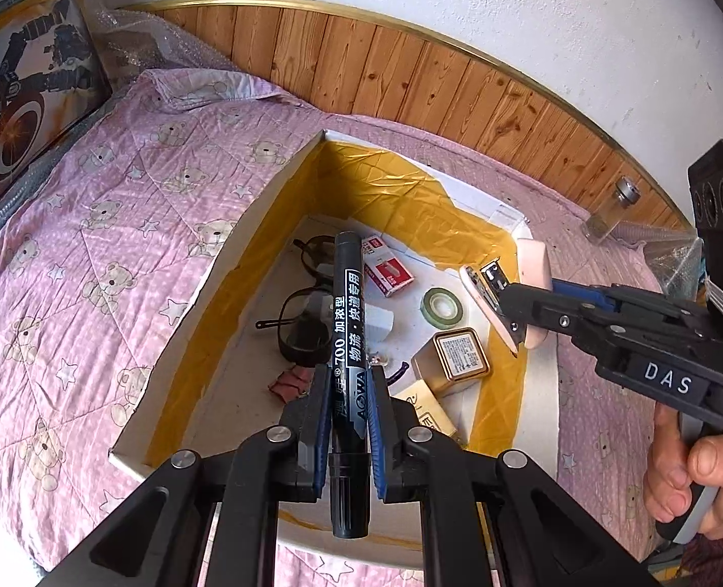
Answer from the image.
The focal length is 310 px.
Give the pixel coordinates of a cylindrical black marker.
(347, 336)

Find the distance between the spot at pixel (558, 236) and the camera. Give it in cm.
approximately 54.6 cm

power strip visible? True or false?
false

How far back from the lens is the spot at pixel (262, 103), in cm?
approximately 50.8 cm

